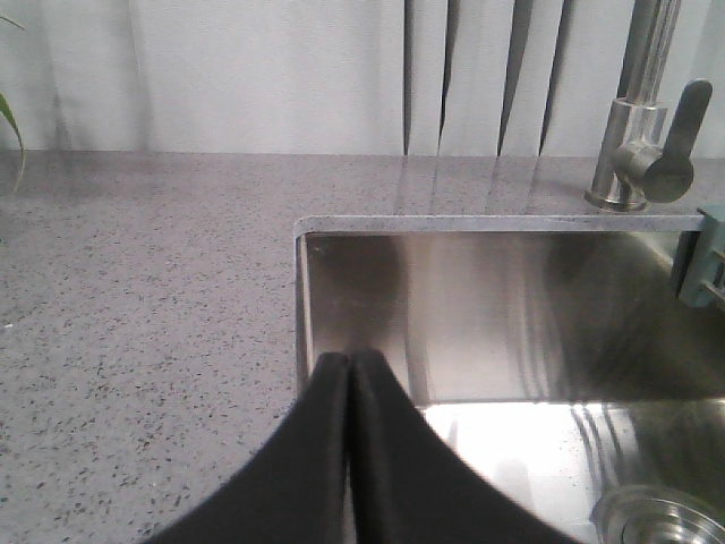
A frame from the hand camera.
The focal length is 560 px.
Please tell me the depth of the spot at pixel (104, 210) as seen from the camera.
Depth: 46.5 centimeters.
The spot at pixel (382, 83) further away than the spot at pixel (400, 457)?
Yes
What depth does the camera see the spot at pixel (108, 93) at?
The depth is 58.3 centimeters.
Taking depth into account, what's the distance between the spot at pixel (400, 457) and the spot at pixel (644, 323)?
roughly 53.7 centimeters
